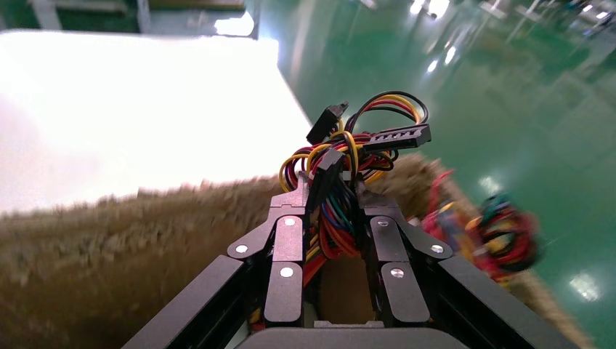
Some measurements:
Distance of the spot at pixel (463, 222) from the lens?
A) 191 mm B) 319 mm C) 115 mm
A)
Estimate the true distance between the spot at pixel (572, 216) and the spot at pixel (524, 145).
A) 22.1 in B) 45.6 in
A)
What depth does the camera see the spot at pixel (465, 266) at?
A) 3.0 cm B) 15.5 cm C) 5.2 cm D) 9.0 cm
D)
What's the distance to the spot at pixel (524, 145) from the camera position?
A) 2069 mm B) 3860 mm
A)
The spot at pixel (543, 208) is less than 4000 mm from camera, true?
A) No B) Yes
B)
